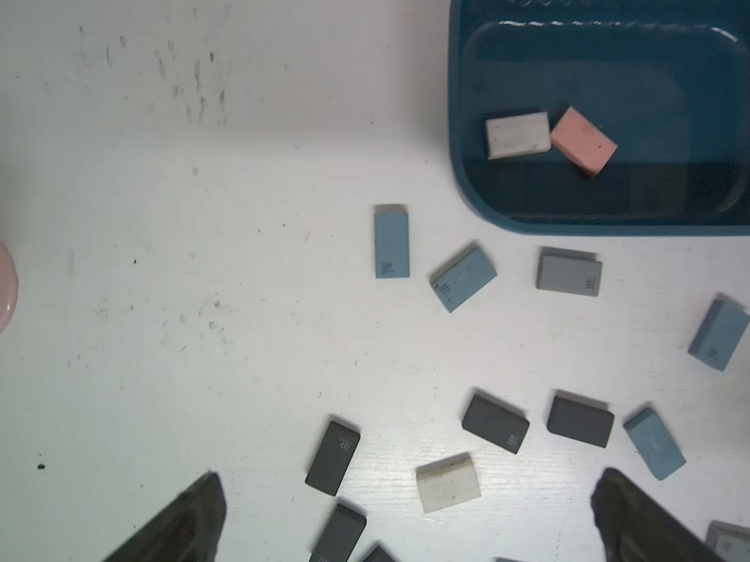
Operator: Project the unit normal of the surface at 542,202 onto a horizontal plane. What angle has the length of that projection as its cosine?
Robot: 88°
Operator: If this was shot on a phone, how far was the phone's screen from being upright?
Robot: 86°
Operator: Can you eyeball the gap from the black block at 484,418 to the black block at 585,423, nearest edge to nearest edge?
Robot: 16 mm
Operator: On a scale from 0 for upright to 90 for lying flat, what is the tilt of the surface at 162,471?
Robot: 90°
